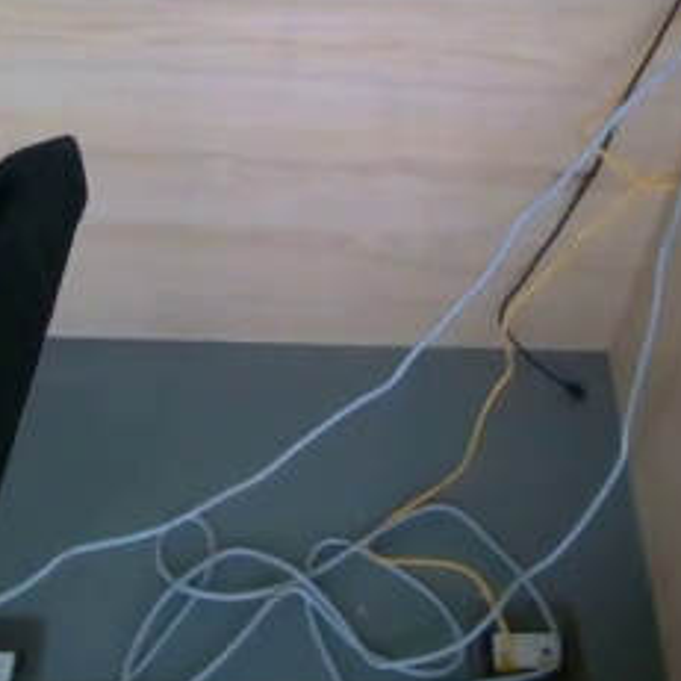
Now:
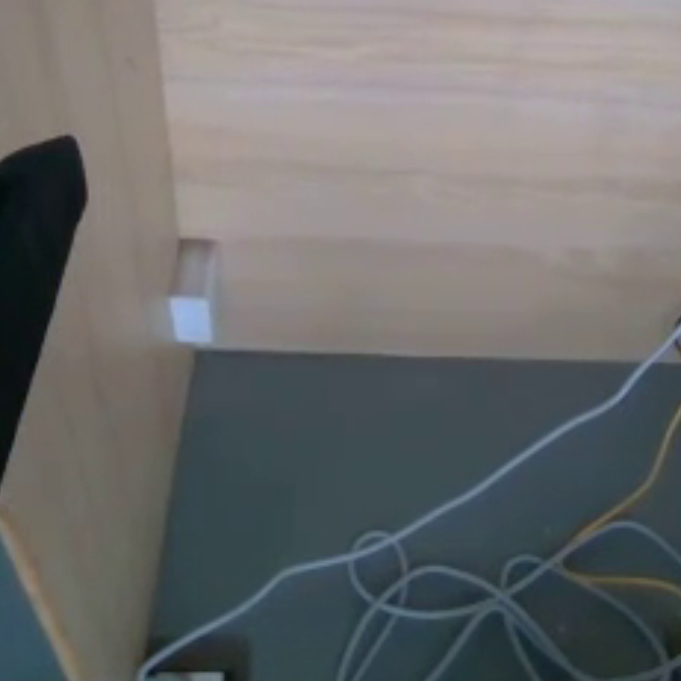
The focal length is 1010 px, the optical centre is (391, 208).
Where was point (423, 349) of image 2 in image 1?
[259, 334]
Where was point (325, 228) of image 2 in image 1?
[135, 210]
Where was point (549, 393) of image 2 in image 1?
[381, 378]
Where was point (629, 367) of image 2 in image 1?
[466, 353]
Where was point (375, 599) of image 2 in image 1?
[176, 581]
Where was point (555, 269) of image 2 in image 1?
[373, 253]
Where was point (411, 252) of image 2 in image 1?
[225, 234]
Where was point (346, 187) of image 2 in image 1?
[146, 168]
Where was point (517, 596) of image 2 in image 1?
[318, 579]
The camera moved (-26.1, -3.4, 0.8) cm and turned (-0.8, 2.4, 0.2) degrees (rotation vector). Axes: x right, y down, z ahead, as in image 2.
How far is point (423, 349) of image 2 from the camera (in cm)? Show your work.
Match in image 1: (259, 334)
Lens distortion: small
Corrected for the turn = (259, 334) rotated by (0.8, -2.4, -0.2) degrees = (216, 321)
Shift in x = 216 - 423 = -207 px
Pixels from centre = 216 - 391 = -175 px
Depth = (focal length · move right - pixels from centre · move ahead) / shift = (1010 · (-26.1) - (-175) · 0.8) / (-207) = (-26361 - (-140)) / (-207) = -26221 / (-207) = 126.7 cm
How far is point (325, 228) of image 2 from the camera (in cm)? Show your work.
Match in image 1: (135, 210)
Lens distortion: small
Corrected for the turn = (135, 210) rotated by (0.8, -2.4, -0.2) degrees = (89, 197)
Shift in x = 89 - 325 = -236 px
Pixels from centre = 89 - 391 = -302 px
Depth = (focal length · move right - pixels from centre · move ahead) / shift = (1010 · (-26.1) - (-302) · 0.8) / (-236) = (-26361 - (-241.6)) / (-236) = -26119.4 / (-236) = 110.7 cm
